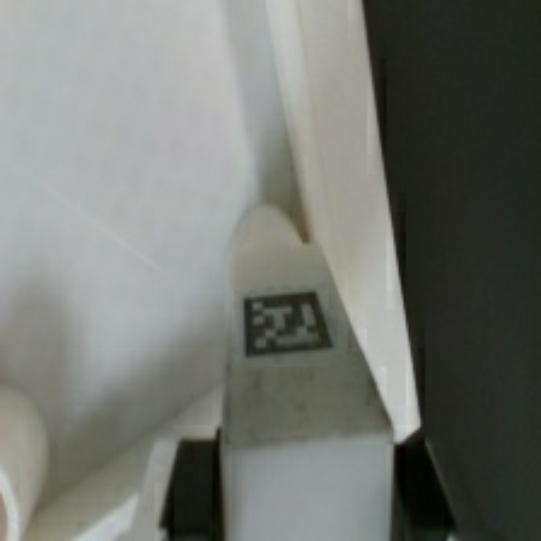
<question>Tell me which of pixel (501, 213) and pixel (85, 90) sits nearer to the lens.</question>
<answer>pixel (85, 90)</answer>
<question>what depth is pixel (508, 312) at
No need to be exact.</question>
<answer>approximately 0.18 m</answer>
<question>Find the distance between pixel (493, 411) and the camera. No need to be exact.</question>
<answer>approximately 0.19 m</answer>
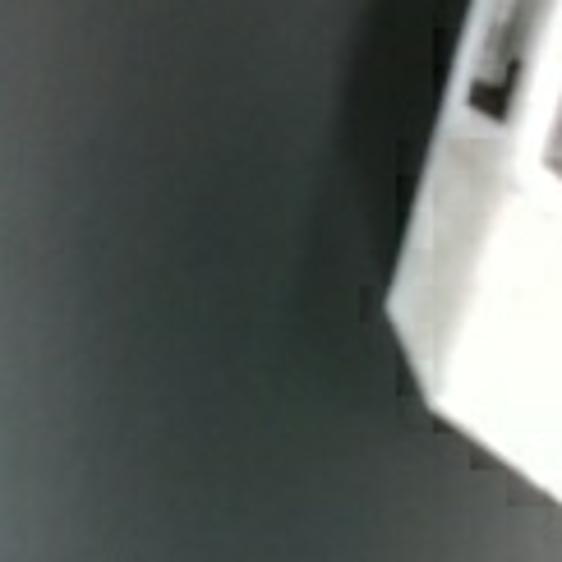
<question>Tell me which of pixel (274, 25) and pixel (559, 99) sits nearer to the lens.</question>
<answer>pixel (559, 99)</answer>
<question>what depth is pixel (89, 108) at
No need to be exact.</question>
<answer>approximately 0.12 m</answer>
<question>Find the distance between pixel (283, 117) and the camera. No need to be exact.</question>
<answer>approximately 0.12 m</answer>
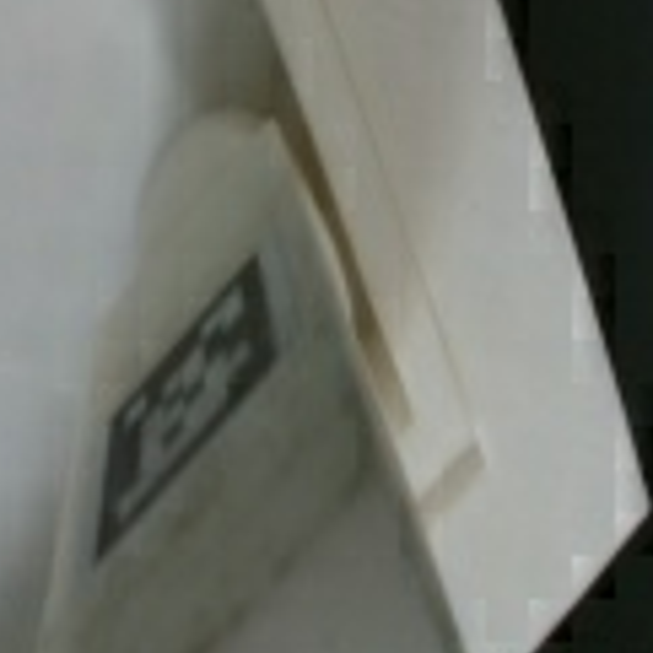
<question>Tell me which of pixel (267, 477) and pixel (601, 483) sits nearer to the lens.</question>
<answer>pixel (267, 477)</answer>
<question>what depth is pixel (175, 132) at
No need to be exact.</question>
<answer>approximately 0.14 m</answer>
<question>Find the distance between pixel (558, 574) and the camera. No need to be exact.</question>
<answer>approximately 0.14 m</answer>
